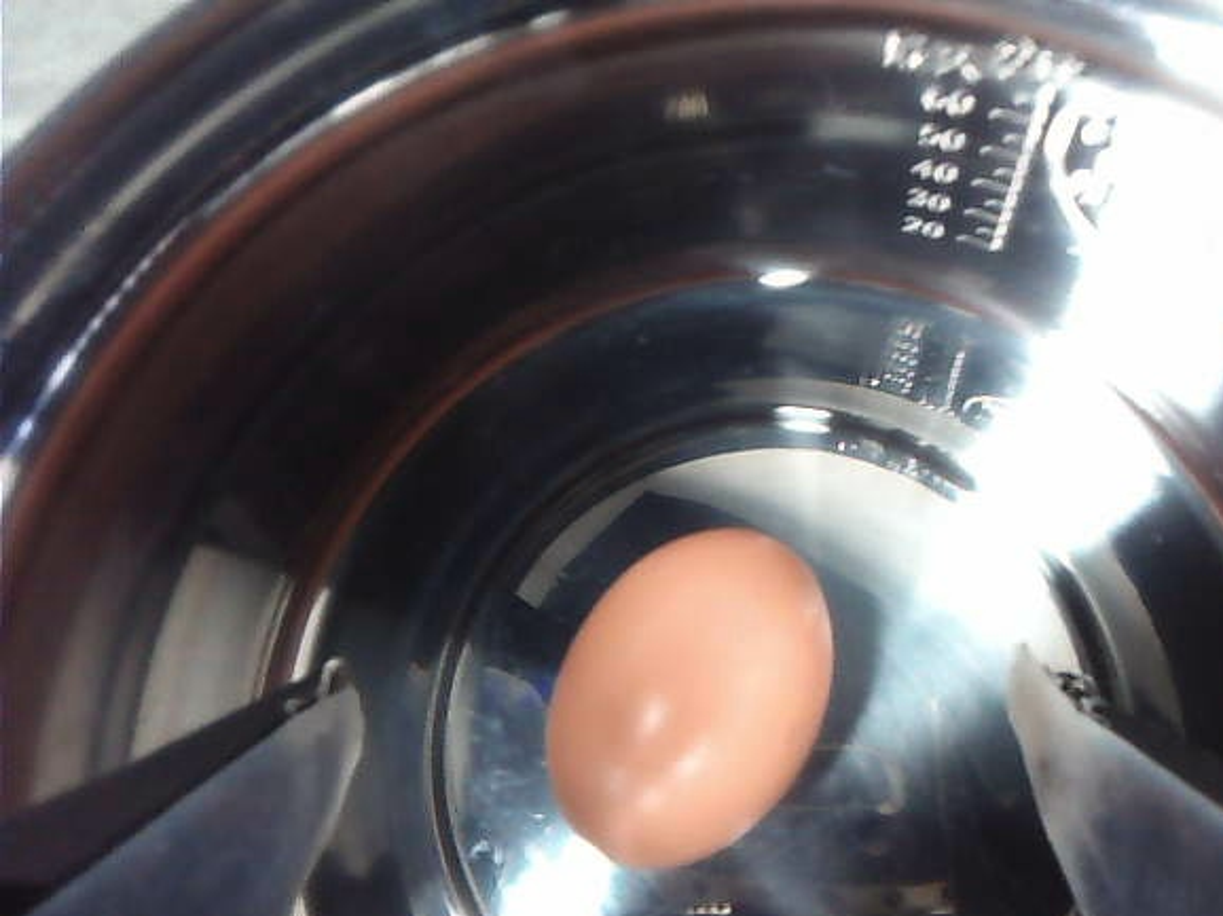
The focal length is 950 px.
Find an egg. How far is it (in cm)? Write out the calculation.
Position in the image: (692, 697)
Endpoints: (611, 856), (770, 539)
Apparent size = √((770 - 611)² + (856 - 539)²) = 355 px
Real size ≈ 5.6 cm
Distance from the camera = focal length · real size / apparent size = 950 · 5.6 / 355 = 15.0 cm
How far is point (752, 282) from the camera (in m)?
0.182
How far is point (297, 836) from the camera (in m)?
0.112
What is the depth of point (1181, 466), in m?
0.166
